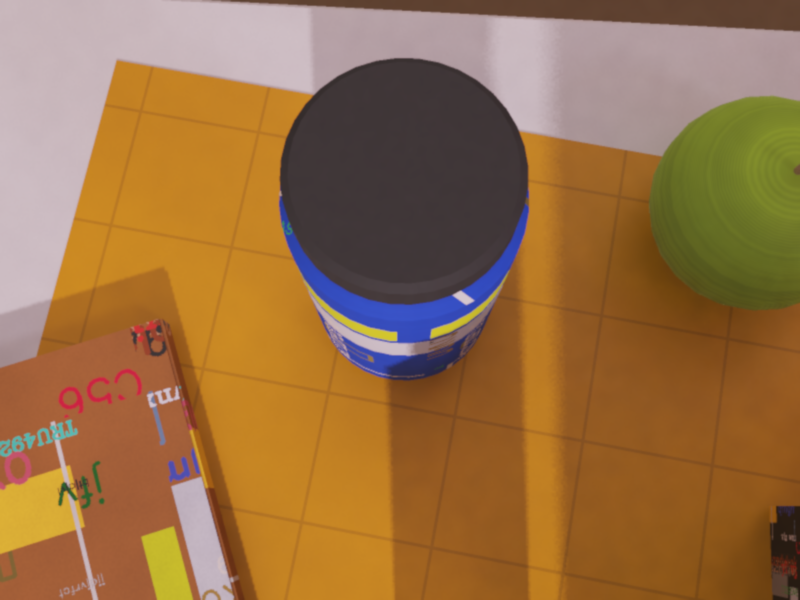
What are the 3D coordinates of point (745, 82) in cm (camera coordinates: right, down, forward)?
(13.0, -8.2, 36.1)

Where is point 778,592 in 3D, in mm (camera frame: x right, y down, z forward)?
(124, 96, 317)

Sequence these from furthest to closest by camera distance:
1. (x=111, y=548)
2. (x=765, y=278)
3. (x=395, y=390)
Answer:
(x=395, y=390) → (x=111, y=548) → (x=765, y=278)

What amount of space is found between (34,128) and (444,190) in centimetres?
21.2

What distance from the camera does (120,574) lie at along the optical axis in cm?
31.3

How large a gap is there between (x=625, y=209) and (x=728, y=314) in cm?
5.2

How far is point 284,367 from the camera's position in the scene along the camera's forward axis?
0.339 metres

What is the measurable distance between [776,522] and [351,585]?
0.470ft

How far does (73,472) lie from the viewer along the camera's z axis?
32.0cm

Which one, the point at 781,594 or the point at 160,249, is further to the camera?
the point at 160,249

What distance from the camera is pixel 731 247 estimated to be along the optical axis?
0.292m

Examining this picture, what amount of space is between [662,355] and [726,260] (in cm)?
5.5

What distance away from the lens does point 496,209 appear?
0.688ft

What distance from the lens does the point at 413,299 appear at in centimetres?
21.3

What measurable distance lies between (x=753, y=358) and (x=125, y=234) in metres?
0.229

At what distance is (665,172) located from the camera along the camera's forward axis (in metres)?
0.310

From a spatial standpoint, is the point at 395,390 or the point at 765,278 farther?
the point at 395,390

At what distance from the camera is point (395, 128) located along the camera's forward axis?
0.214 m

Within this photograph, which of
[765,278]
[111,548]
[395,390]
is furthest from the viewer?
[395,390]

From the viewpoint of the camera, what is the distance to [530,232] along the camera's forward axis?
1.145 ft

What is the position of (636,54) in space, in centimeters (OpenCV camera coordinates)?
(8.9, -9.3, 36.4)

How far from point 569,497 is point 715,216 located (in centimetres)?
10.7
